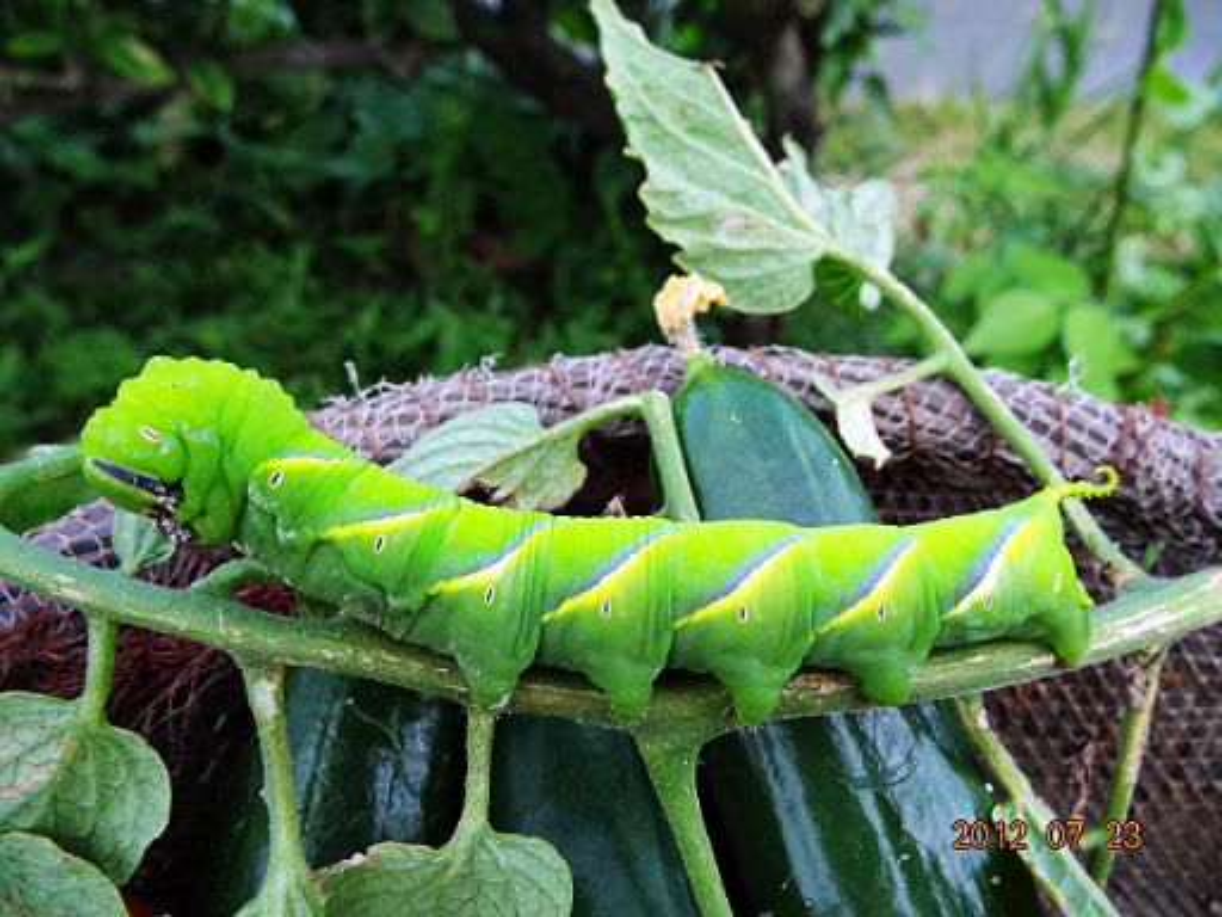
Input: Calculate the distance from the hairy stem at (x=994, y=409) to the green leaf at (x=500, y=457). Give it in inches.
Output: 1.9 inches
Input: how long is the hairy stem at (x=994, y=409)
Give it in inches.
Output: 1.7 inches
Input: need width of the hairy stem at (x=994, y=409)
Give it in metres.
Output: 0.002 metres
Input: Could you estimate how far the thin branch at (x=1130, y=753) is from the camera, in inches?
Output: 7.6 inches
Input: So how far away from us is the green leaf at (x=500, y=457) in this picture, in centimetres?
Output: 18.9 centimetres
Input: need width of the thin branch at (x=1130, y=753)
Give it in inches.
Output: 0.1 inches
